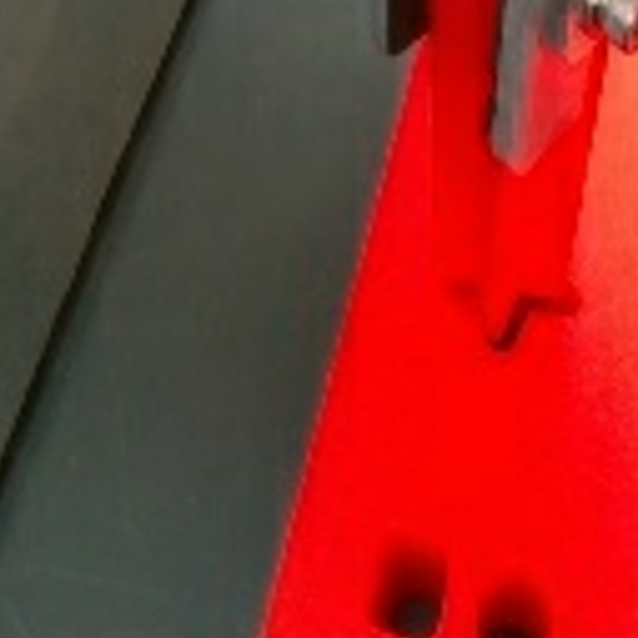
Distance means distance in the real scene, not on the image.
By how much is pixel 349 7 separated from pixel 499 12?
20.0 centimetres

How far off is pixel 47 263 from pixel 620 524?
7.80 inches

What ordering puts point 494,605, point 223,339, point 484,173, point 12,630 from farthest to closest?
point 223,339 > point 12,630 > point 494,605 > point 484,173

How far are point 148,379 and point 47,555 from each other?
0.163ft

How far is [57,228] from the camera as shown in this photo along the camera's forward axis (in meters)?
0.286

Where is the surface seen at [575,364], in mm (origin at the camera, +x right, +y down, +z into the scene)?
(65, 9, 196)

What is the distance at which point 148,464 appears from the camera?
0.265 metres

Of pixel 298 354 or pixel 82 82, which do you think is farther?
pixel 82 82

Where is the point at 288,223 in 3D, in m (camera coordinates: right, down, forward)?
(-0.010, -0.026, 0.289)

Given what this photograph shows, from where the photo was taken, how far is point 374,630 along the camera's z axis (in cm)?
18.3

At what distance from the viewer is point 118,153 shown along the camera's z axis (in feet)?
1.001

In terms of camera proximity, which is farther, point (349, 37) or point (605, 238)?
point (349, 37)

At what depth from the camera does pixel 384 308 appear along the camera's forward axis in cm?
21.3

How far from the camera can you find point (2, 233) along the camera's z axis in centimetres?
27.4

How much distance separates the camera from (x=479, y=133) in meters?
0.153

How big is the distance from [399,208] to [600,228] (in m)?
0.057

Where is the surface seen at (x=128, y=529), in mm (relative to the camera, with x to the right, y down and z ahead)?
(-58, 48, 258)

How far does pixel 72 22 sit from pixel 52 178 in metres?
0.047

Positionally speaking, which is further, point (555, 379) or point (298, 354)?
point (298, 354)

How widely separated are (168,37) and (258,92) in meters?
0.044

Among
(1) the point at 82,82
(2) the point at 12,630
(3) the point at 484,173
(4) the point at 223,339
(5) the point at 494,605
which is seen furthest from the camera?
(1) the point at 82,82

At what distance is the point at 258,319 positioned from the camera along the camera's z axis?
277 mm

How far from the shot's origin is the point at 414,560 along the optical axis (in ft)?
0.637
